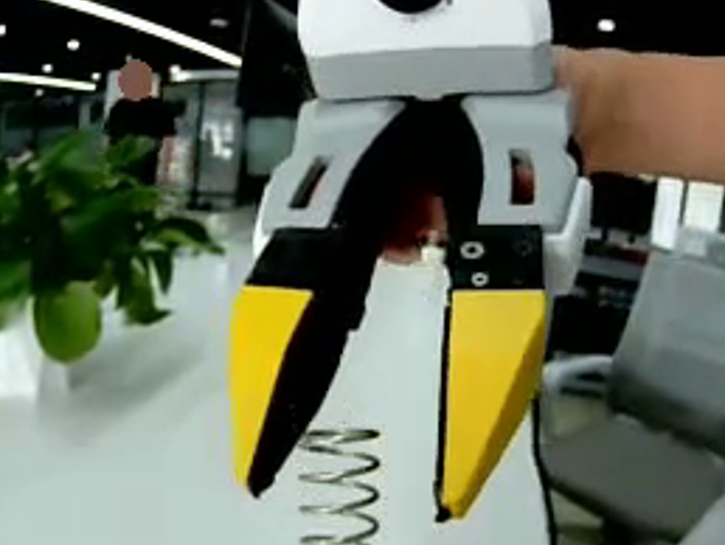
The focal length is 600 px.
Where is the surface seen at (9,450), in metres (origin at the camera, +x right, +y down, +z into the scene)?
(-0.336, 0.158, 0.476)

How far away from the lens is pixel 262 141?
18.485 ft

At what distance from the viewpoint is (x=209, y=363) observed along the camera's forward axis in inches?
30.06

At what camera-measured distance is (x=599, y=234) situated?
3177 mm

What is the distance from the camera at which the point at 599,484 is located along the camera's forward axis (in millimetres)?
1156

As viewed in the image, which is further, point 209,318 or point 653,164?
point 209,318

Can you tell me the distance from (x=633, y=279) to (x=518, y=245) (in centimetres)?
266.9

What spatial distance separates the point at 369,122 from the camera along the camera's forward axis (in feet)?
0.601

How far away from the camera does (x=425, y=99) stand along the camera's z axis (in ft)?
0.611

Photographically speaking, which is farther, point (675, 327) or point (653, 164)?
point (675, 327)

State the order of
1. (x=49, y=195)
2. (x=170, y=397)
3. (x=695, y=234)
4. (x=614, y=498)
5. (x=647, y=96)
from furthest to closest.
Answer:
(x=695, y=234)
(x=614, y=498)
(x=170, y=397)
(x=49, y=195)
(x=647, y=96)

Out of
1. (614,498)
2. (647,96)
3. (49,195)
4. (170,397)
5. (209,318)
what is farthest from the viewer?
(614,498)

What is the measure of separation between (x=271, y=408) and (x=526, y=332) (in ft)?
0.187

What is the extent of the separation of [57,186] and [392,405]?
0.446m

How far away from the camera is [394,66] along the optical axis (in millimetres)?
177

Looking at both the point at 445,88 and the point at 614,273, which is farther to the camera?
the point at 614,273

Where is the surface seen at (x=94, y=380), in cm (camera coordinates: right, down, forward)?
(-32.5, 12.3, 66.1)

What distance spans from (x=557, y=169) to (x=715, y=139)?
0.180 metres

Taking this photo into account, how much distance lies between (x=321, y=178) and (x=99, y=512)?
373mm

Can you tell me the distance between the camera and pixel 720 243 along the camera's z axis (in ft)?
5.666

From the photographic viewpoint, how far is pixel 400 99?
18.8 centimetres

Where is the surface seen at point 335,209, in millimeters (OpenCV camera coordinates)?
(-7, -17, 159)

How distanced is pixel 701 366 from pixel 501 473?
1.167m
